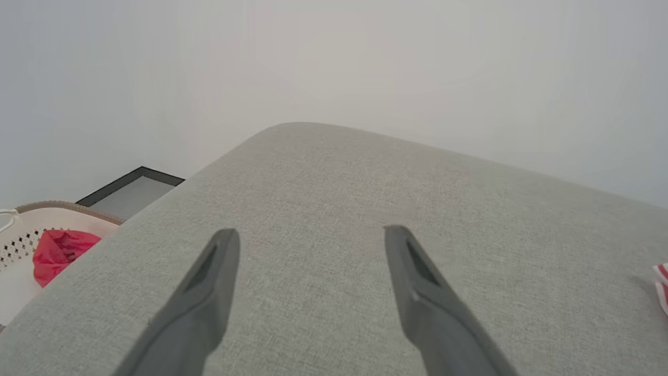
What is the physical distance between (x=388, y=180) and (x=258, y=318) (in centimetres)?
22.1

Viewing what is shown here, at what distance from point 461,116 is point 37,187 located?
91.1 cm

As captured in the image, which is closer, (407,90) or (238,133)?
(407,90)

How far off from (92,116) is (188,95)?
0.764 ft

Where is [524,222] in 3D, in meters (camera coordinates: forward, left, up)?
(0.362, -0.185, -0.034)

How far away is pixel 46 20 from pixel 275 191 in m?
0.685

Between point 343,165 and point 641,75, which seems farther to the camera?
point 641,75

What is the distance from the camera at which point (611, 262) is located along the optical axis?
0.323 meters

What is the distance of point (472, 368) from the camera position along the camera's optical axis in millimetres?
64

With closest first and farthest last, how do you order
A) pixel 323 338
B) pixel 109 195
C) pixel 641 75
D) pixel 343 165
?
pixel 323 338, pixel 343 165, pixel 641 75, pixel 109 195

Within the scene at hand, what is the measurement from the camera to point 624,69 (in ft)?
1.982

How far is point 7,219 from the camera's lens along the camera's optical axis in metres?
0.619

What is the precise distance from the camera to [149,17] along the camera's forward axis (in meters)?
0.828

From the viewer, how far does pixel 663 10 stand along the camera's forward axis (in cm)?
55.5

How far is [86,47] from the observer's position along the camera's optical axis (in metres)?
0.799

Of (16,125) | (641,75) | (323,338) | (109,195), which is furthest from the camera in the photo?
(109,195)

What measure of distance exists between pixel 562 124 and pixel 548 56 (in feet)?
0.409

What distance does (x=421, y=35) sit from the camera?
2.214 ft

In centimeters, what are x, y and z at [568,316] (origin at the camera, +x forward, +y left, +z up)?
(26.6, -17.0, -9.4)

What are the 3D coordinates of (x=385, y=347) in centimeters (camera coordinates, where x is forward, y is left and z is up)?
(23.3, -3.3, -10.3)

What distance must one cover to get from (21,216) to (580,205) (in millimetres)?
870

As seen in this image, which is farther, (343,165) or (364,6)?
(364,6)

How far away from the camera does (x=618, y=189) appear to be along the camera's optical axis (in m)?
0.686
